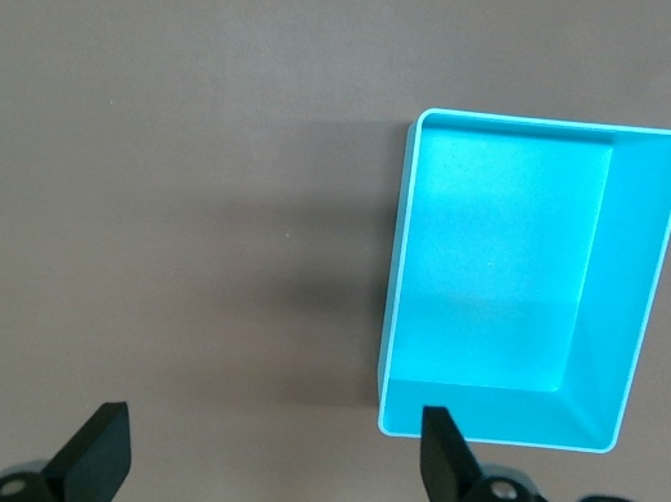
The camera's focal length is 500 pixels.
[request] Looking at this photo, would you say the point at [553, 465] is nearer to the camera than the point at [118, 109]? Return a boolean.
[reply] false
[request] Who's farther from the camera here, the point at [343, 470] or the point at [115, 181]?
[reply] point at [343, 470]
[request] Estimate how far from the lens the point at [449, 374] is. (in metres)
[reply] 0.599
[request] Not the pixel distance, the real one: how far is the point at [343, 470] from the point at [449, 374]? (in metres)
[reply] 0.182
